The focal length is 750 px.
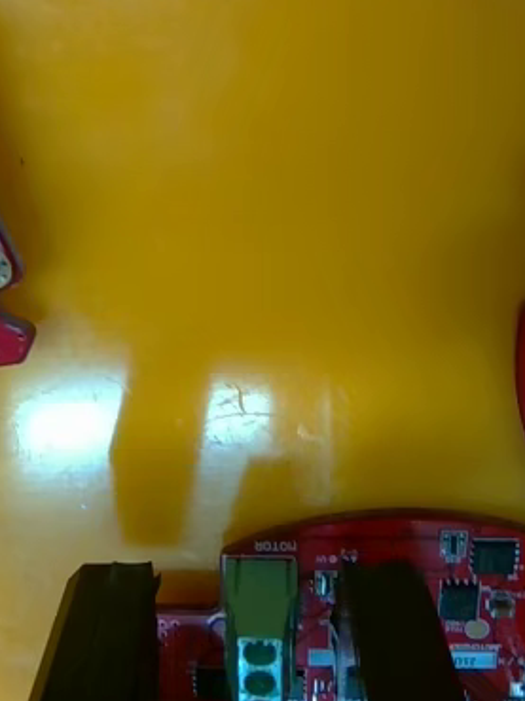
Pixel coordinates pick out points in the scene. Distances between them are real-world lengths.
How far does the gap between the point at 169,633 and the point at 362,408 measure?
4.9 cm

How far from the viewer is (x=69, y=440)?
10.5 cm

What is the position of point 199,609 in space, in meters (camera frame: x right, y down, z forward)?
(-0.010, 0.039, 0.119)

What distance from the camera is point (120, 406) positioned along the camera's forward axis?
0.101m

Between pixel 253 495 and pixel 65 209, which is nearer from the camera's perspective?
pixel 65 209

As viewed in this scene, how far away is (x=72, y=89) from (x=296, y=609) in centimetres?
7.9

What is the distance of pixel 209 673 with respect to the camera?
0.123 meters

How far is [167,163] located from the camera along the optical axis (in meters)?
0.082

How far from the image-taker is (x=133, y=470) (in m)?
0.108

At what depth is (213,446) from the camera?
105 mm

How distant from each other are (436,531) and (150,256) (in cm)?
5.7

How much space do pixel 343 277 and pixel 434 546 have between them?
0.045 meters

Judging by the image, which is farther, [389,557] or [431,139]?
[389,557]

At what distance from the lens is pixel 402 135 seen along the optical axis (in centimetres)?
7.9

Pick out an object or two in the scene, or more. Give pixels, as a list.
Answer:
- round red circuit board (438, 593)

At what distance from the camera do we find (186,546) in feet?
0.381

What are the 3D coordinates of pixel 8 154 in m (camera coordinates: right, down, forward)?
(-0.029, -0.022, 0.081)

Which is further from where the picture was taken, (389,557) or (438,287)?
(389,557)
